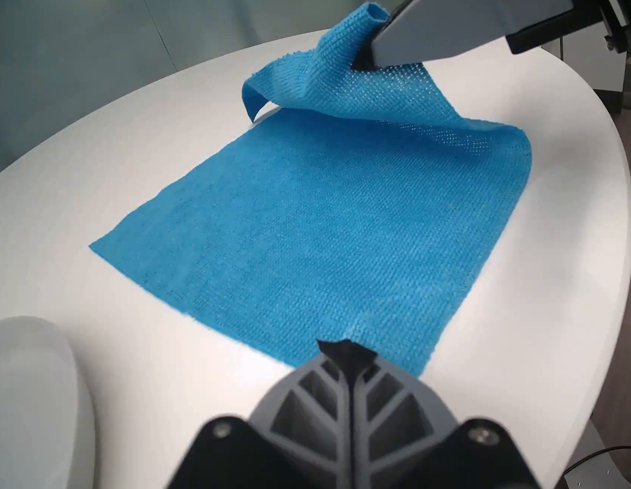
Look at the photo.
Could you estimate how far the point at column 497, row 439 is from the camera?

6.8 cm

Could you estimate how far the point at column 153, row 77 is from the camera?

91.9 cm

Could you estimate how far the point at column 625, row 45 is from the camera?

10.0 cm

Could you estimate how far the point at column 143, row 105 is from the camera?

58.4 cm

Could you estimate how far the point at column 55, row 488 is from the camera?

11.2 cm

